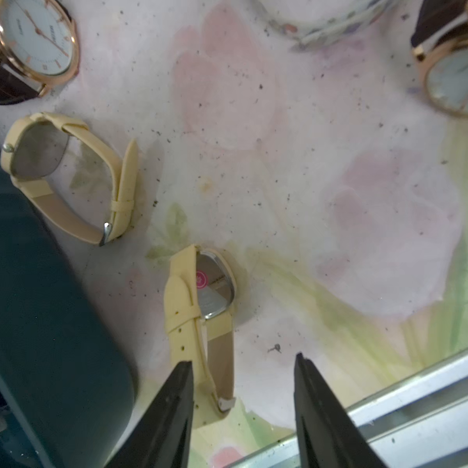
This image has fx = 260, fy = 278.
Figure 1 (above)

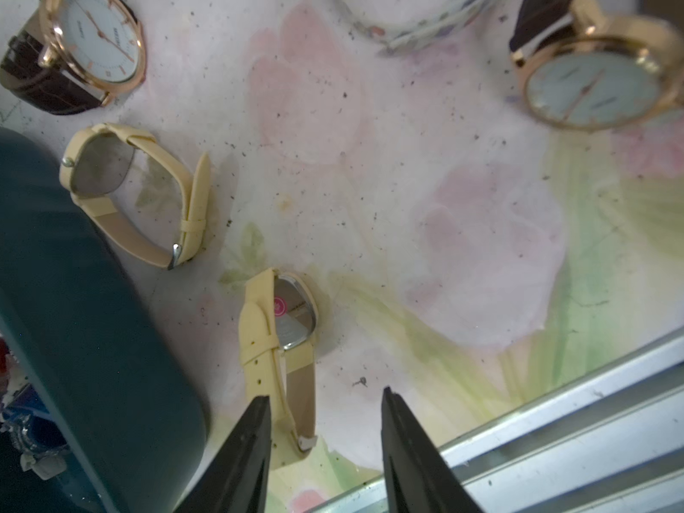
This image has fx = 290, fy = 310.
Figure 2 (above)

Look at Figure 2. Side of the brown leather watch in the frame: left.
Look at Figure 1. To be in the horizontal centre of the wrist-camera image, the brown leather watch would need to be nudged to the right.
